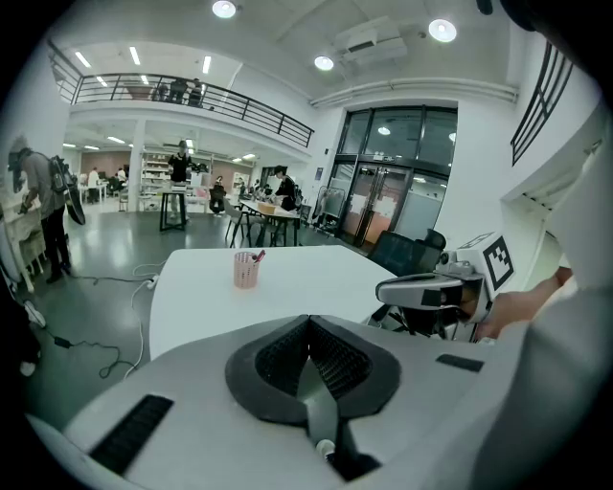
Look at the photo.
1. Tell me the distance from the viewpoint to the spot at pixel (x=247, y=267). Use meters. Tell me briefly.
It's roughly 0.42 m from the lens.
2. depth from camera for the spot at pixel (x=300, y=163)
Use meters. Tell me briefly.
Roughly 5.48 m from the viewpoint.
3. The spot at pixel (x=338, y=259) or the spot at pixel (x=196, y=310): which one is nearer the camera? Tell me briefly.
Looks like the spot at pixel (x=196, y=310).
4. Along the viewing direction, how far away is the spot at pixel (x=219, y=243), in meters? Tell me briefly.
About 2.26 m from the camera.
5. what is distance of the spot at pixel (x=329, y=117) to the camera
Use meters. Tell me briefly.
Maybe 4.30 m.
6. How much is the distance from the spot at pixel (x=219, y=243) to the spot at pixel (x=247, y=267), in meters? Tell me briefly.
Straight line: 2.26 m.
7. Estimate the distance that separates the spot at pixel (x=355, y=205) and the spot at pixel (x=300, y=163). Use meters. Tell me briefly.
It's about 3.06 m.
